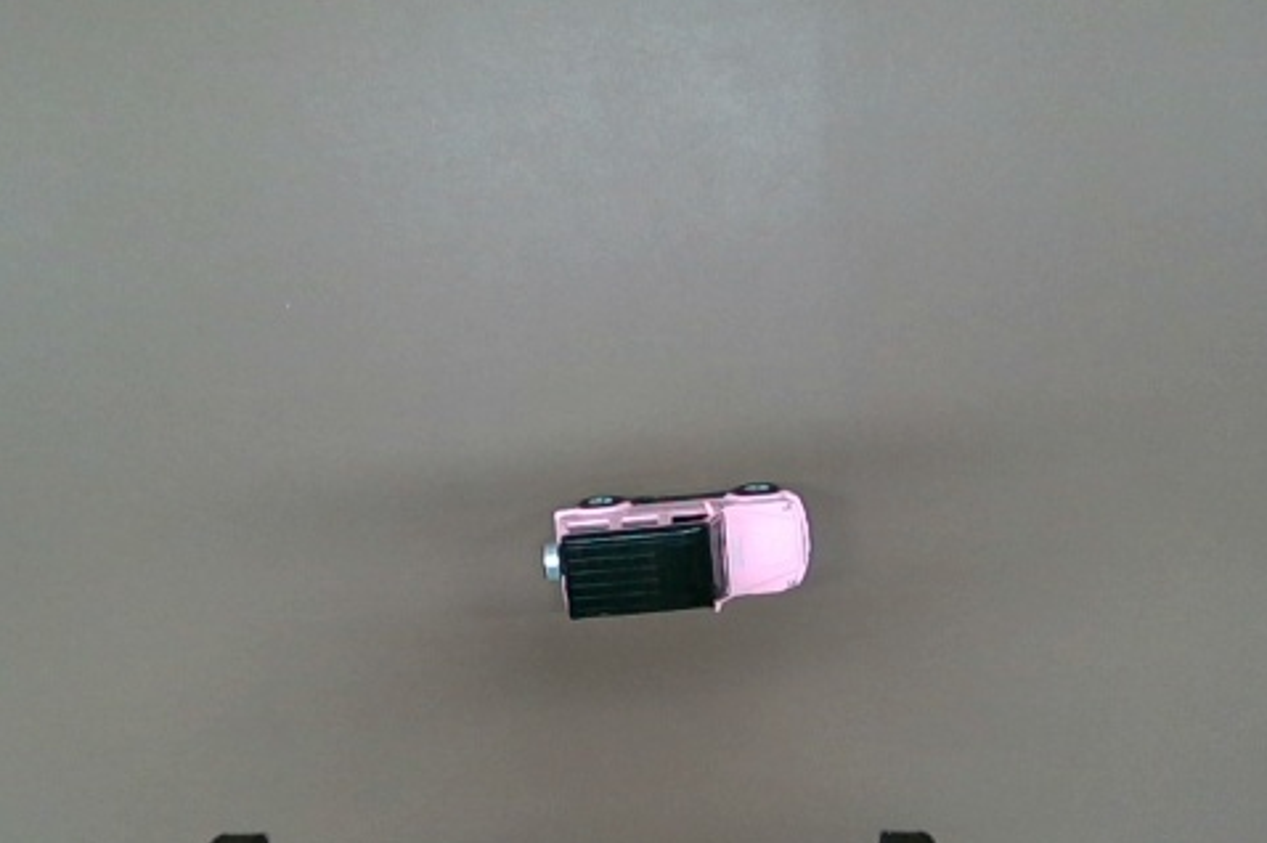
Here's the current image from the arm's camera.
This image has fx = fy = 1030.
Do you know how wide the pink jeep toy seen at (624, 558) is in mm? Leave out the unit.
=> 52
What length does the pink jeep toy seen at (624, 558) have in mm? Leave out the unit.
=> 122
